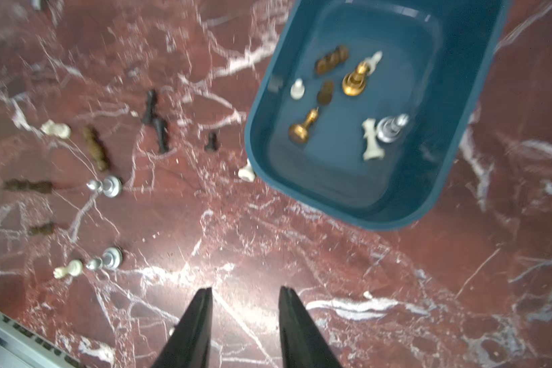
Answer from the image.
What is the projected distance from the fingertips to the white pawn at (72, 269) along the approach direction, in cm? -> Roughly 14.6 centimeters ahead of the tips.
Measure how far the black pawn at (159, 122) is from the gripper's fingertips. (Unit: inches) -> The black pawn at (159, 122) is 9.8 inches away.
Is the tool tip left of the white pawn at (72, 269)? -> nope
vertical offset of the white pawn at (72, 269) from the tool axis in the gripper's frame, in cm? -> Shift 15.2 centimeters down.
